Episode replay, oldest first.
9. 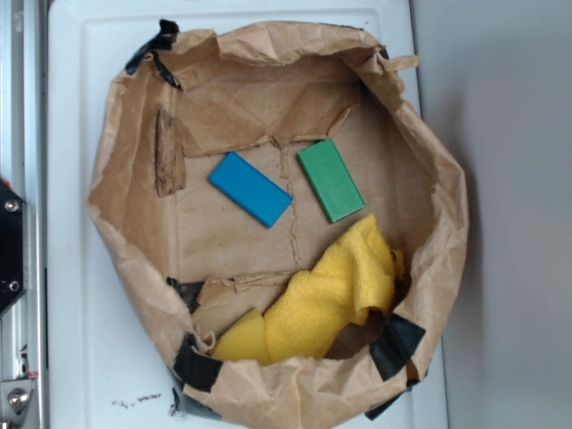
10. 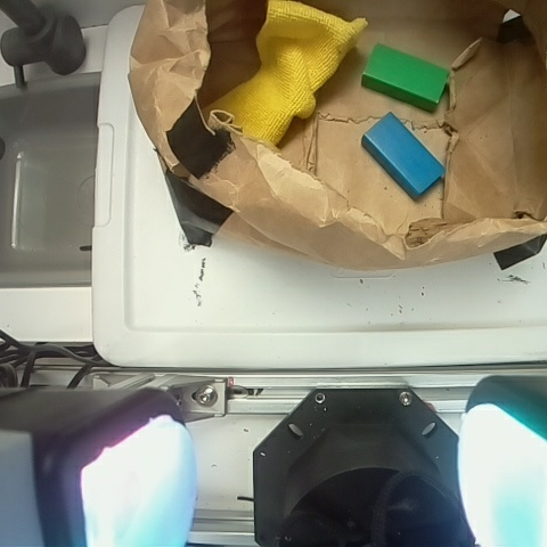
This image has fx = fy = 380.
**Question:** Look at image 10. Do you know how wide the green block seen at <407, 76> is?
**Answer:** about 3.3 centimeters

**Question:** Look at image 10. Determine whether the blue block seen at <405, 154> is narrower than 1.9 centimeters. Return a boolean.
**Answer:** false

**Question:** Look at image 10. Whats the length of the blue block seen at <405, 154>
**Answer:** about 6.2 centimeters

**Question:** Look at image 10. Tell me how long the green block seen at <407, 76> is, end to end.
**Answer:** about 6.2 centimeters

